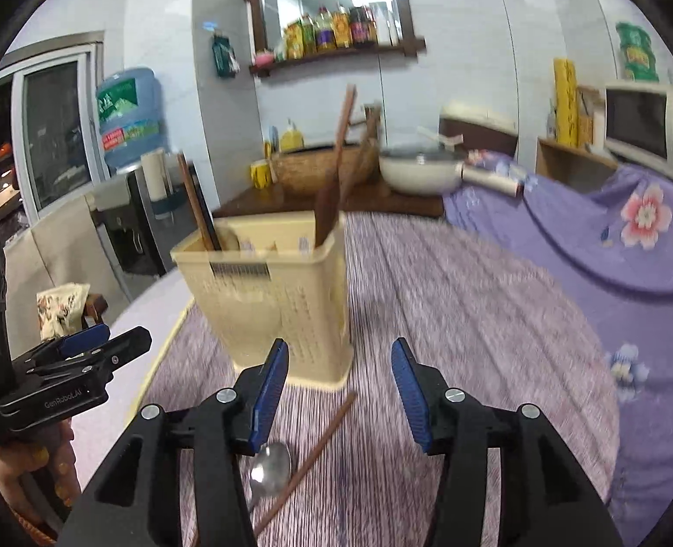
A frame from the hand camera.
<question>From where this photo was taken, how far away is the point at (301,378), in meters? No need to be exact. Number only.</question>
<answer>0.26</answer>
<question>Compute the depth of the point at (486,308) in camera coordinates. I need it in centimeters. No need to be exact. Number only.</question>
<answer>32</answer>
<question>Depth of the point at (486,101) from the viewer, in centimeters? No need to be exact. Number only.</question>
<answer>81</answer>
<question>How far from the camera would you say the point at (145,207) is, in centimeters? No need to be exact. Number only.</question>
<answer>75</answer>
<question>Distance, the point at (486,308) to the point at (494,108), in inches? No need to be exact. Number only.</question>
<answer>39</answer>
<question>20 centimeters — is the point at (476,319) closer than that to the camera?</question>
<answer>no</answer>
